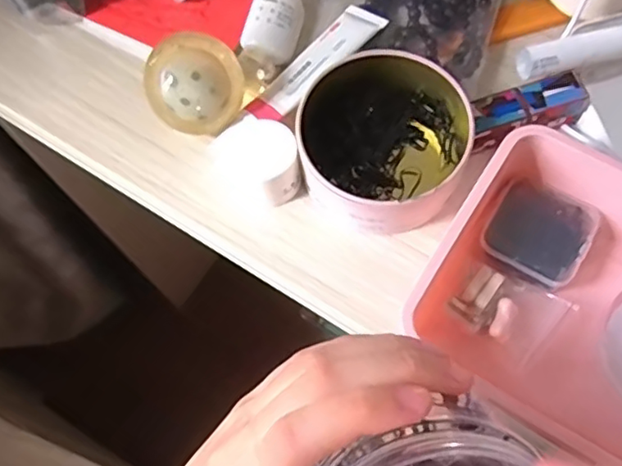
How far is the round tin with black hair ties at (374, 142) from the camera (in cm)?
34.6
